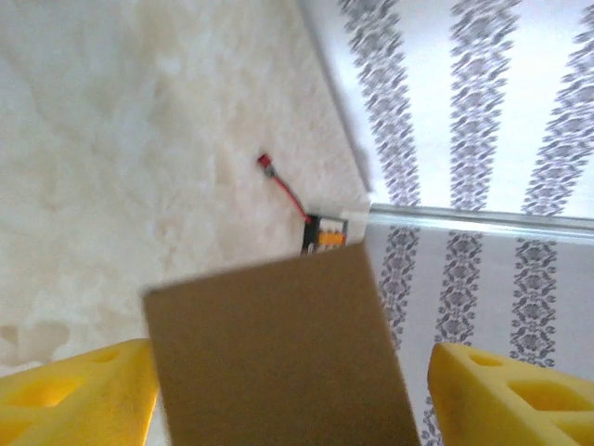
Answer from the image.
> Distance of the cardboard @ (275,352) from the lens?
76 millimetres
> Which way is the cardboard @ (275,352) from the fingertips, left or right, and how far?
4 millimetres left
